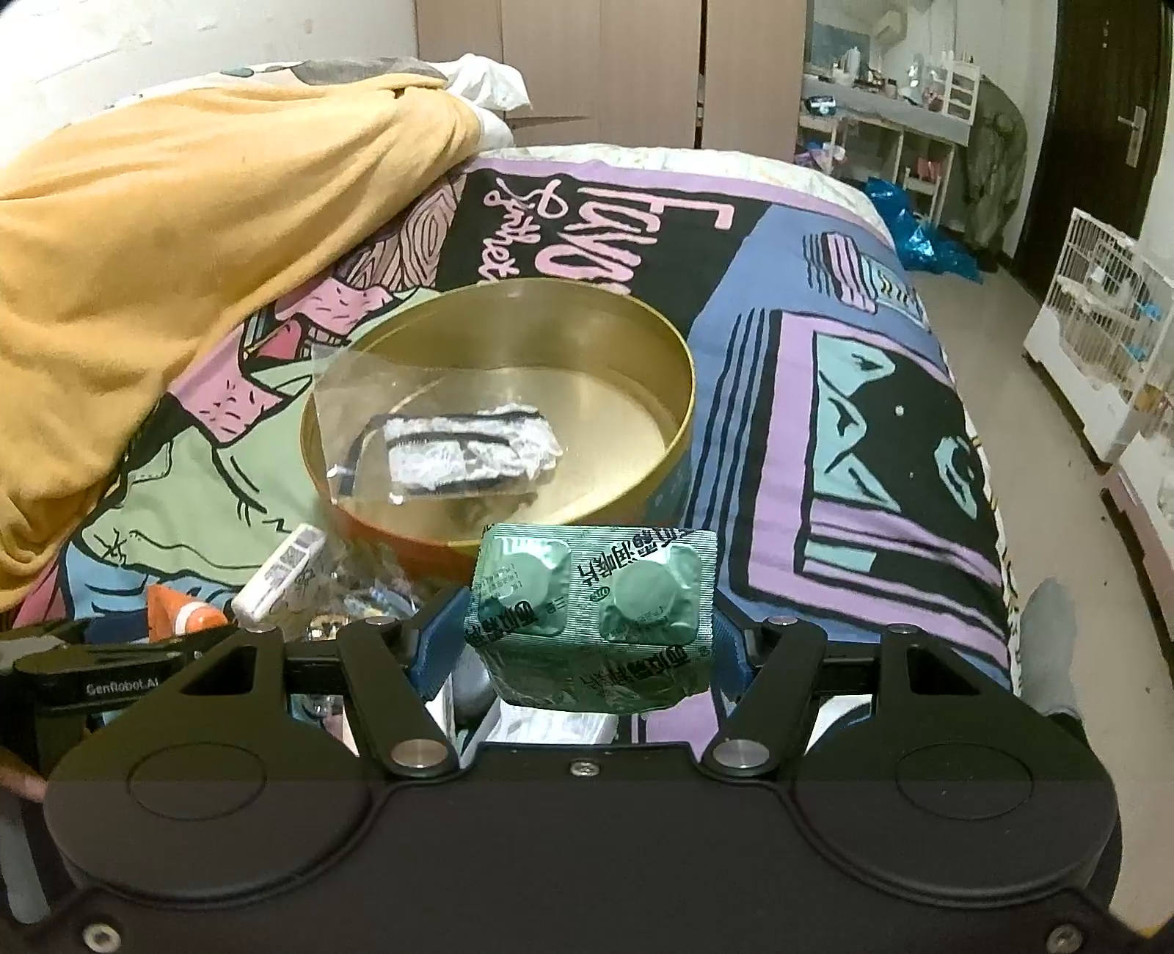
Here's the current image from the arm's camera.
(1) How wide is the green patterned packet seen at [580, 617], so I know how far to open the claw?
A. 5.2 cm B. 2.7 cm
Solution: A
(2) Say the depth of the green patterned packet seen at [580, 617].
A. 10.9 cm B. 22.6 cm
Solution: A
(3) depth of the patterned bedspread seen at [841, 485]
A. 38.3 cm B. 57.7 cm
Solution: A
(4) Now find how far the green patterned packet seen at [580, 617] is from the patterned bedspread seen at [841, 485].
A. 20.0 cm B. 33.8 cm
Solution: B
